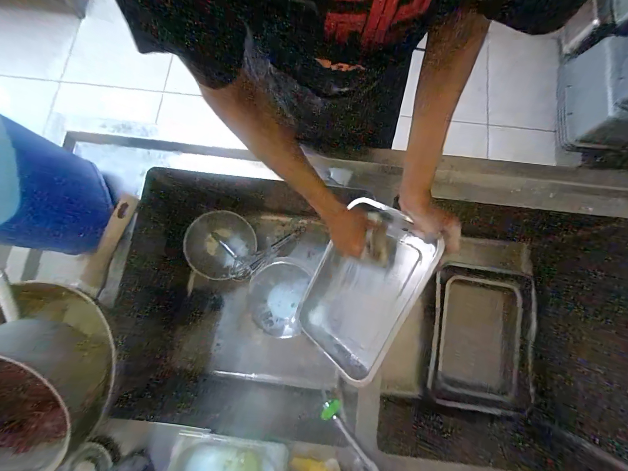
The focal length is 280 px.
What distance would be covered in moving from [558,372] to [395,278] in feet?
1.810

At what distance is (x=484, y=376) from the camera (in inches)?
31.90

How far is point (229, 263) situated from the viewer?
88.4cm

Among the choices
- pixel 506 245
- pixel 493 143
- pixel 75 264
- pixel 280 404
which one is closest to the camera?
pixel 75 264

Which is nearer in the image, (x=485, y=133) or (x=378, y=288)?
(x=378, y=288)

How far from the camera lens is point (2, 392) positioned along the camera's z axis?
435 millimetres

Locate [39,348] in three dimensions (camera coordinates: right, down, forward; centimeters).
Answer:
(-48.1, 19.8, 49.6)

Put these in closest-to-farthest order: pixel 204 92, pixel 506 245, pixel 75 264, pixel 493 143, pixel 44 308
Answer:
pixel 204 92
pixel 44 308
pixel 75 264
pixel 506 245
pixel 493 143

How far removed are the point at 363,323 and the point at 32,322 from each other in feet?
1.954

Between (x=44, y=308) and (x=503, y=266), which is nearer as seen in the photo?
(x=44, y=308)

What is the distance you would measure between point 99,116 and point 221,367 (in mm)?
701

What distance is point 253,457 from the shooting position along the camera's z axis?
445mm

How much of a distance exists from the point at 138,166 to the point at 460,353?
1024 millimetres

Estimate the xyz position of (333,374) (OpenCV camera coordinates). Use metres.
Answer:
(0.057, 0.401, 0.817)

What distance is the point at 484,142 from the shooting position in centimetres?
154.2

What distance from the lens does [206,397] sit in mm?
765

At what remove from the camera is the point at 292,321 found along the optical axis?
0.792 metres

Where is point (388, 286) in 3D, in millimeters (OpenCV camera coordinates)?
(144, 98, 541)

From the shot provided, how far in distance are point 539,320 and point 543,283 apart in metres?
0.103

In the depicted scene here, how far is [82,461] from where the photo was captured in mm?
505

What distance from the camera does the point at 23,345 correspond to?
0.480m

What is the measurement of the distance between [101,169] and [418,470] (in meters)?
1.023

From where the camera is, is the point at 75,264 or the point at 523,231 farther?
the point at 523,231
